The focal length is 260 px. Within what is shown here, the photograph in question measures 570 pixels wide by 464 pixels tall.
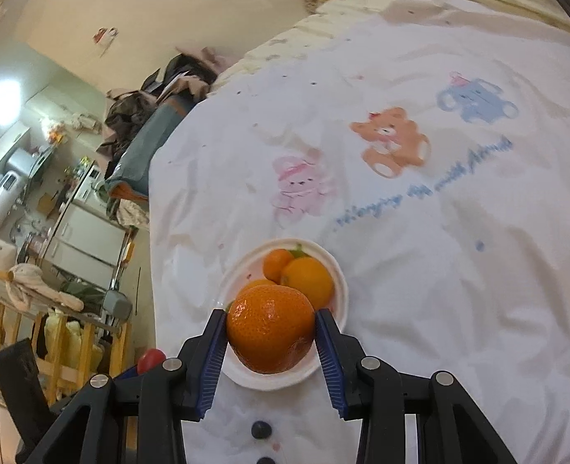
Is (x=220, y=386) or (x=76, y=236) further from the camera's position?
(x=76, y=236)

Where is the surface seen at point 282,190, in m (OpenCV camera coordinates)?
(-0.004, -0.067, 0.415)

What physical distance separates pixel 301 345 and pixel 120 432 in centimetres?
8.3

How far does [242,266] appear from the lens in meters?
0.366

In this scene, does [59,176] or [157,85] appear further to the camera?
[59,176]

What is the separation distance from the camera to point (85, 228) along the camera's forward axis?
79.71 inches

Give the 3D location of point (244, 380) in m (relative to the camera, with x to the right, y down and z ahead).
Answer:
(-0.046, 0.171, 0.258)

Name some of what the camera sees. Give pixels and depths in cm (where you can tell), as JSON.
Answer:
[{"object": "tomato", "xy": [151, 359]}, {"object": "mandarin", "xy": [270, 334], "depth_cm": 9.6}, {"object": "plate", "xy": [340, 295], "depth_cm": 26.6}]

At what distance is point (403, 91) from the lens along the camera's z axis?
13.78 inches

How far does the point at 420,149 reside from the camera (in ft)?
0.956

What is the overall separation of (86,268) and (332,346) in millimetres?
2649

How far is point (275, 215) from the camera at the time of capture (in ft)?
1.297

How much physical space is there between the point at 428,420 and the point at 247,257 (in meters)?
0.328

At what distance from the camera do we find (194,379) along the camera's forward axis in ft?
0.222

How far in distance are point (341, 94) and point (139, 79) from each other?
1.444 meters

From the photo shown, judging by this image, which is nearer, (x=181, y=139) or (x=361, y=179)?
(x=361, y=179)

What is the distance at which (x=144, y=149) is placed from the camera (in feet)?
1.928

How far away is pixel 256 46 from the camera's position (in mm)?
1185
